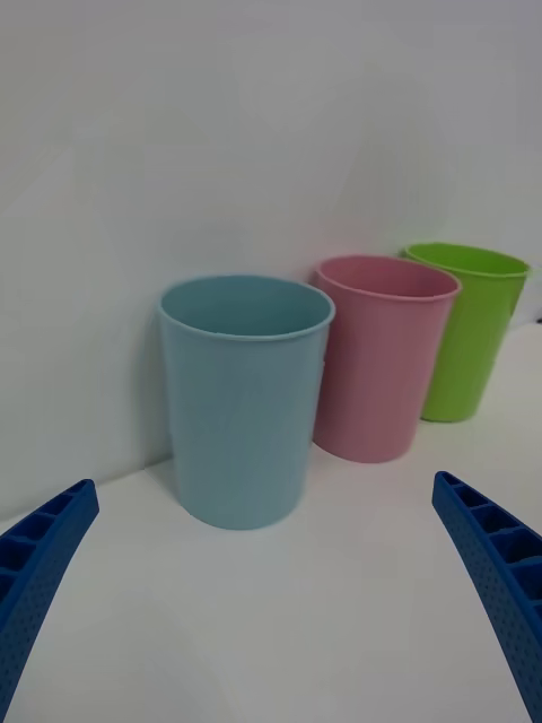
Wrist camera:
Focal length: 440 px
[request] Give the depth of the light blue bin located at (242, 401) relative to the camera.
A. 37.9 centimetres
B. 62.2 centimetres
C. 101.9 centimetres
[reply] A
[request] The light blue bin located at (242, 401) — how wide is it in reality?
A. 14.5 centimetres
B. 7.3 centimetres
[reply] A
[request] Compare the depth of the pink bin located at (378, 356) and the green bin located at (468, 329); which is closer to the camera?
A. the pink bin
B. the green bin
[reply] A
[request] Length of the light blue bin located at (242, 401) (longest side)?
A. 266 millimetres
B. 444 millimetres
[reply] A
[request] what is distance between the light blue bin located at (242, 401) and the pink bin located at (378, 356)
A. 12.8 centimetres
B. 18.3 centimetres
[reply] B
